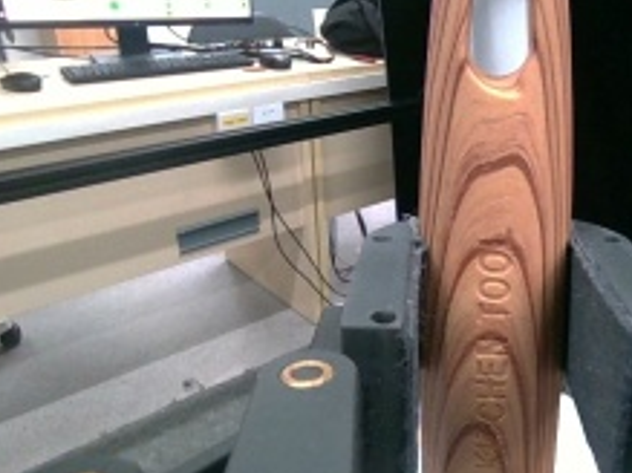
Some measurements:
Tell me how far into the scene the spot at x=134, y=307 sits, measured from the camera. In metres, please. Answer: approx. 2.050 m
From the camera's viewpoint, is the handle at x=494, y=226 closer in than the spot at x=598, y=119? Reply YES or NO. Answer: YES
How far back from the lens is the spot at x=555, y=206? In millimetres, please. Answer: approx. 95 mm
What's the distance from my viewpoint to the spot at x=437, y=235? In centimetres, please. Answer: approx. 10.0 cm
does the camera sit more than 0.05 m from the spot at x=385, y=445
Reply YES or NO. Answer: YES
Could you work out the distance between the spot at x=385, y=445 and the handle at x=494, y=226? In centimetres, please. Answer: approx. 3.7 cm
